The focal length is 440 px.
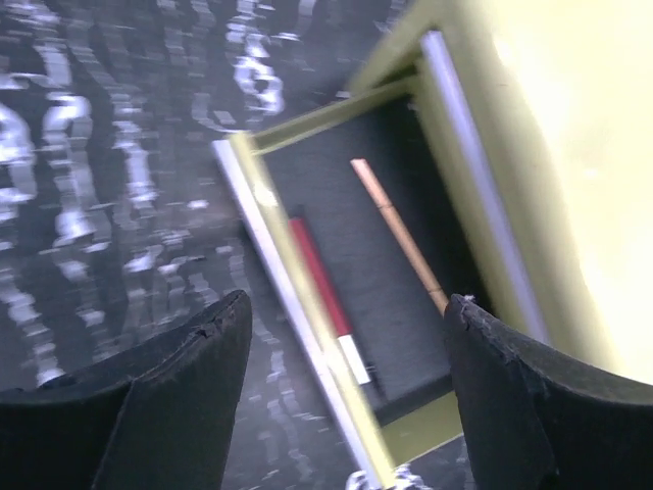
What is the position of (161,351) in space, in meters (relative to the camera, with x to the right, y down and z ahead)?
(-0.035, 0.023, 0.095)

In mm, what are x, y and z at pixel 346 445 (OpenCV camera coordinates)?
(16, 157, 343)

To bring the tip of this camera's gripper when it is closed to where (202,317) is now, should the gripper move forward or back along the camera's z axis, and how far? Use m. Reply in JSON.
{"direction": "back", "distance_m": 0.030}

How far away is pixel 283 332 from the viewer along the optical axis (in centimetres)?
33.1

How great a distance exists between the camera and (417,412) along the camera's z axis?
0.337 meters

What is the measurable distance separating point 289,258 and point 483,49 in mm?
150

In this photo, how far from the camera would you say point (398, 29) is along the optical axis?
0.800 feet

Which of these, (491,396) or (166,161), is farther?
(166,161)

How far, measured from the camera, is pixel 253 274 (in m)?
0.326

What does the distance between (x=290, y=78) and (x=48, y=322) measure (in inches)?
9.30

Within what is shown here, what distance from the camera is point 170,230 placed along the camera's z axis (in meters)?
0.314

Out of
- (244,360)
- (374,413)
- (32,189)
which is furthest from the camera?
(374,413)

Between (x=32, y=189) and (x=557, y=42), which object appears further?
(x=32, y=189)

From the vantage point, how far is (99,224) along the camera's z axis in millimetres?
304

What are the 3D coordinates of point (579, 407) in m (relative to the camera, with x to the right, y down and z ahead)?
(0.035, 0.023, 0.058)

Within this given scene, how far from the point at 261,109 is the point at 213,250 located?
0.354 ft

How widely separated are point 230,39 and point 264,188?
0.134m

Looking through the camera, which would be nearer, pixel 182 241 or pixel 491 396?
pixel 491 396

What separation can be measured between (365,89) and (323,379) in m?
0.200

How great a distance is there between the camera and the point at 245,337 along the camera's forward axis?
0.144m

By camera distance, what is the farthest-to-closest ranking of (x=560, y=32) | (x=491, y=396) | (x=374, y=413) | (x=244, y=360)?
(x=374, y=413)
(x=560, y=32)
(x=244, y=360)
(x=491, y=396)

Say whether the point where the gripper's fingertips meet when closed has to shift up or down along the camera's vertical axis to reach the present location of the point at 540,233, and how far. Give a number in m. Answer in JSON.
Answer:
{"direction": "up", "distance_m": 0.024}

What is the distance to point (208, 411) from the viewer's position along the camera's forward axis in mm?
107

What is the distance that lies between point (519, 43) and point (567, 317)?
117 mm

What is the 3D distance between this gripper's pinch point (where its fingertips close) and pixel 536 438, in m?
0.083

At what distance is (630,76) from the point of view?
6.63 inches

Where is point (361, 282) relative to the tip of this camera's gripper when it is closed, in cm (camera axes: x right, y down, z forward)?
(2.1, 1.0, 19.0)
